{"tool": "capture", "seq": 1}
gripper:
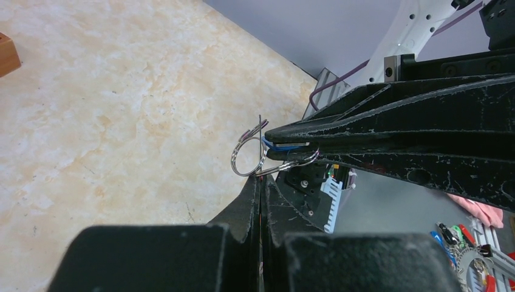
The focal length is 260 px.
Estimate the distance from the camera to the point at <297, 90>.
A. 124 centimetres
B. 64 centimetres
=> B. 64 centimetres
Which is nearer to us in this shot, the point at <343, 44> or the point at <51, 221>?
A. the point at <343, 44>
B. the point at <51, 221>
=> B. the point at <51, 221>
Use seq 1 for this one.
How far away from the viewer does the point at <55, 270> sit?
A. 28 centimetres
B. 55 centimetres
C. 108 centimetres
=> A. 28 centimetres
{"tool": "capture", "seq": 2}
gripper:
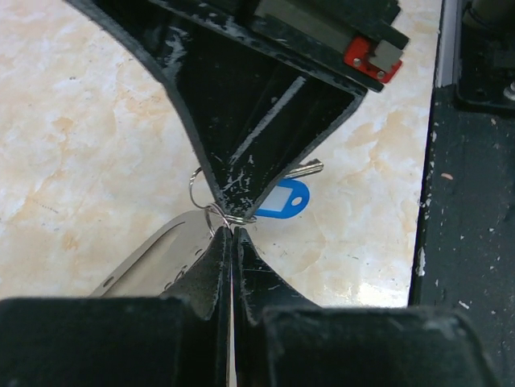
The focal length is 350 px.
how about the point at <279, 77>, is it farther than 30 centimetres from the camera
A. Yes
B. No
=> B. No
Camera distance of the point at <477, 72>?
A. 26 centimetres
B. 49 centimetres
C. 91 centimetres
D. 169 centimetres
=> A. 26 centimetres
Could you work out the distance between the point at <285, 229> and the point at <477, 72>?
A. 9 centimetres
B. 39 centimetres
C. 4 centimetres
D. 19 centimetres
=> D. 19 centimetres
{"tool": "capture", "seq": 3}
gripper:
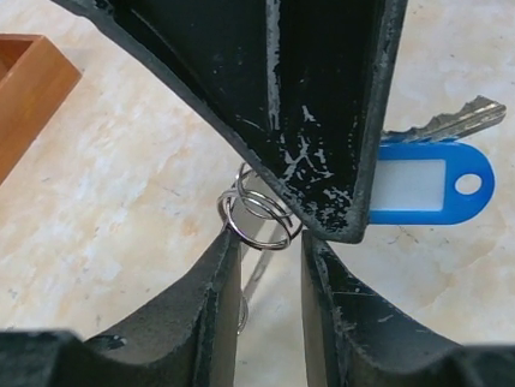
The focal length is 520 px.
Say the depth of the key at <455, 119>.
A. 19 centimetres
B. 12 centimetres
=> B. 12 centimetres
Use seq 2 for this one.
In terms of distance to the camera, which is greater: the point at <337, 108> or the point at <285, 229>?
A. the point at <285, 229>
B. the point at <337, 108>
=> A. the point at <285, 229>
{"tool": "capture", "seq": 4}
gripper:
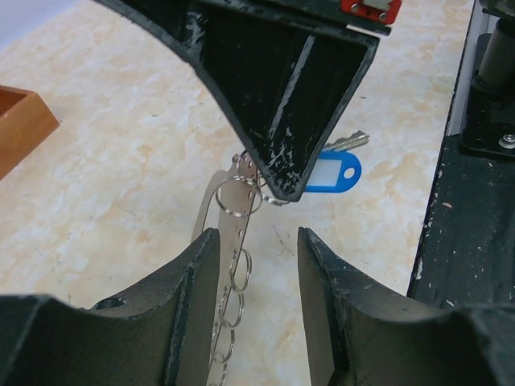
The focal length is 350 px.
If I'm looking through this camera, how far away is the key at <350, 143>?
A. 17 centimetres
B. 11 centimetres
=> A. 17 centimetres
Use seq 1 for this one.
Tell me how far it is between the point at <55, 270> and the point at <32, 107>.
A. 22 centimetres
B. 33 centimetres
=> A. 22 centimetres
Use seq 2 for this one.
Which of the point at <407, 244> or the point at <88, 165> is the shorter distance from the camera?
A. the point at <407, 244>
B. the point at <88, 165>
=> A. the point at <407, 244>
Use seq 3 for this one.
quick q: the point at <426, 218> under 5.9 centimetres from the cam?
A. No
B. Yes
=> A. No
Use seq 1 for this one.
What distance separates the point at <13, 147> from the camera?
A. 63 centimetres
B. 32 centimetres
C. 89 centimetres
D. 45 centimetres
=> B. 32 centimetres
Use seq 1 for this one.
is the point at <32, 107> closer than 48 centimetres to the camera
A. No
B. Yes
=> B. Yes
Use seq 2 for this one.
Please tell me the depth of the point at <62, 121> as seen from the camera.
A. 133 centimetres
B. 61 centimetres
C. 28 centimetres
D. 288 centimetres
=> C. 28 centimetres
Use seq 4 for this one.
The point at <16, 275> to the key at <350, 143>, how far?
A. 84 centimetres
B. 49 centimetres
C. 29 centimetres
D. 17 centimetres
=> C. 29 centimetres
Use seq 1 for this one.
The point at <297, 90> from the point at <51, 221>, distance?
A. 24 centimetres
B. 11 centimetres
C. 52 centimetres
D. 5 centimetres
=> C. 52 centimetres
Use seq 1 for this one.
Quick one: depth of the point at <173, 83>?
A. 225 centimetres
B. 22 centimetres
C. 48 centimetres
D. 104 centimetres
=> C. 48 centimetres
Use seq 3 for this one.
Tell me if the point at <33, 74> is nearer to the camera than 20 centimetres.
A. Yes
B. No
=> B. No
